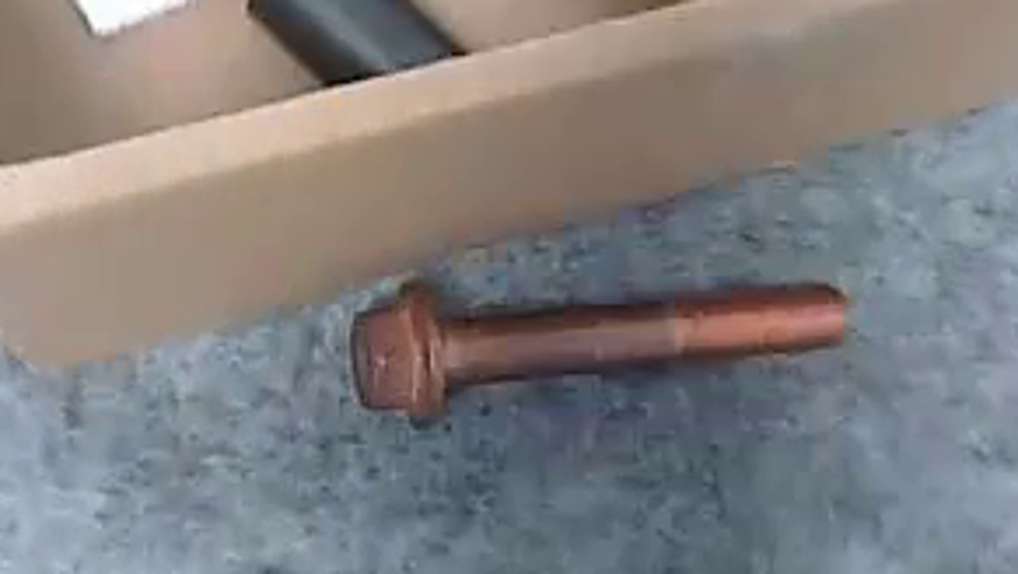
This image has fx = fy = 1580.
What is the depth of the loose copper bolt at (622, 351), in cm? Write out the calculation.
Actual size: about 6.9 cm
Endpoints: (351, 351), (802, 351)
Size in pixels = 802 - 351 = 451 px
Distance from the camera = focal length * actual size / size in pixels = 1580 * 6.9 / 451 = 24.2 cm
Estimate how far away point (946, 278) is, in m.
0.253
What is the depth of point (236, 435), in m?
0.226
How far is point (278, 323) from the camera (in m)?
0.231
